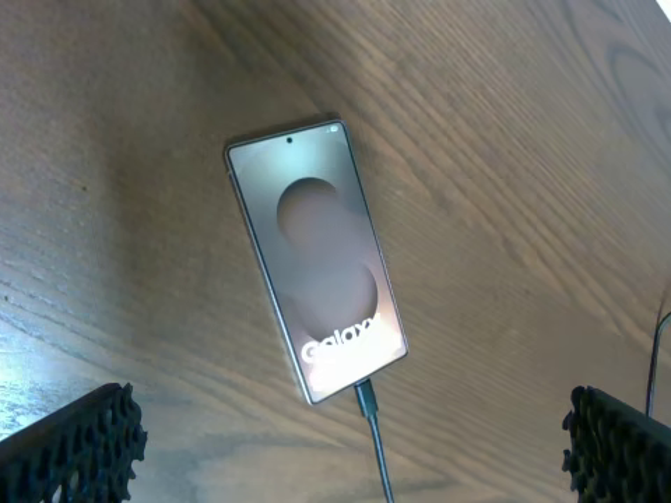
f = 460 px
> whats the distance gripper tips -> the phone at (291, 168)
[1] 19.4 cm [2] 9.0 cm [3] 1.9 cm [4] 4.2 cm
[1]
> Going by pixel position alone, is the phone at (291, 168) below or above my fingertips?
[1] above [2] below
[1]
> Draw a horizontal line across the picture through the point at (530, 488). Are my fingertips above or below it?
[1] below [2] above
[2]
